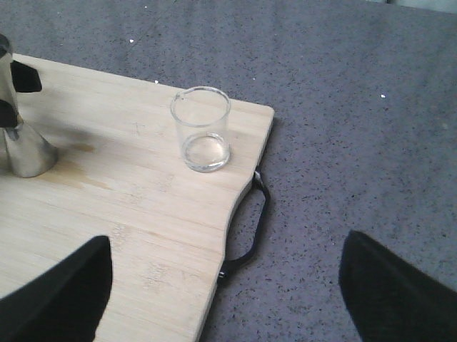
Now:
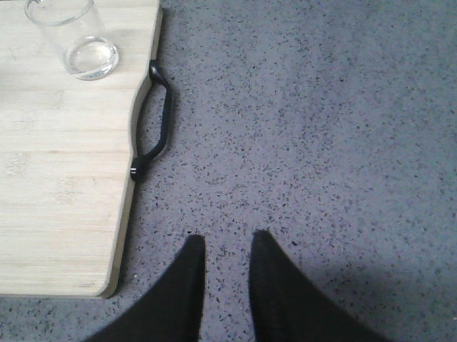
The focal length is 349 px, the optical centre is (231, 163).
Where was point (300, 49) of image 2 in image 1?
[402, 190]
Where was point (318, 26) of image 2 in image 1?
[423, 171]
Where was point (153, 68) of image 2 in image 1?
[258, 174]
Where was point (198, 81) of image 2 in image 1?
[295, 195]
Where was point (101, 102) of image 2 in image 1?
[204, 195]
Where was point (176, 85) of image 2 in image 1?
[273, 194]
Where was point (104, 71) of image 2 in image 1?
[214, 167]
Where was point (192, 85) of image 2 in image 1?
[289, 198]
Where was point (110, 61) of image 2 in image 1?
[221, 159]
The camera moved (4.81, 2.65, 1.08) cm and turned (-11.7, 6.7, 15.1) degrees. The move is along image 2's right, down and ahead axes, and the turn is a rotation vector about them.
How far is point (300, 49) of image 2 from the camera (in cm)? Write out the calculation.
Match in image 1: (402, 190)
Lens distortion: small
Without the rotation = (402, 190) rotated by (11.7, -6.7, -15.1) degrees = (349, 81)
Disparity in x = 349 - 300 = 49 px
Pixels from centre = 349 - 231 = 118 px
Depth = (focal length × move right - pixels from centre × move ahead) / disparity = (349 × 4.81 - 118 × 1.08) / 49 = (1678.69 - 127.44) / 49 = 1551.25 / 49 = 31.7 cm
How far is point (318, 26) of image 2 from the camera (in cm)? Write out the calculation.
Match in image 1: (423, 171)
Lens distortion: small
Without the rotation = (423, 171) rotated by (11.7, -6.7, -15.1) degrees = (364, 57)
Disparity in x = 364 - 318 = 46 px
Pixels from centre = 364 - 231 = 133 px
Depth = (focal length × move right - pixels from centre × move ahead) / disparity = (349 × 4.81 - 133 × 1.08) / 46 = (1678.69 - 143.64) / 46 = 1535.05 / 46 = 33.4 cm
